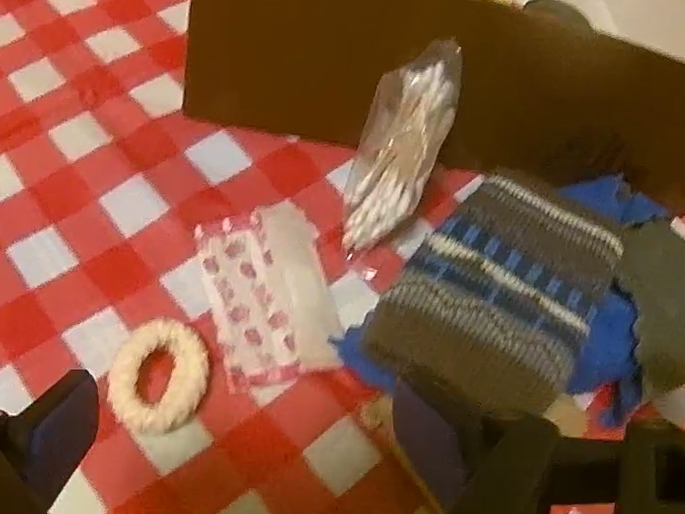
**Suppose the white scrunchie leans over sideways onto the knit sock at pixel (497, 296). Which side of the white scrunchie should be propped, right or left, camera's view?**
right

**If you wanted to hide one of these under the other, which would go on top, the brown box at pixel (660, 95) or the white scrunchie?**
the brown box

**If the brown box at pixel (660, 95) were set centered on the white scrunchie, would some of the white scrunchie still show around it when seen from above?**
no

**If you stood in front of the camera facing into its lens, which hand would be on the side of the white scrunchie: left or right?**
right

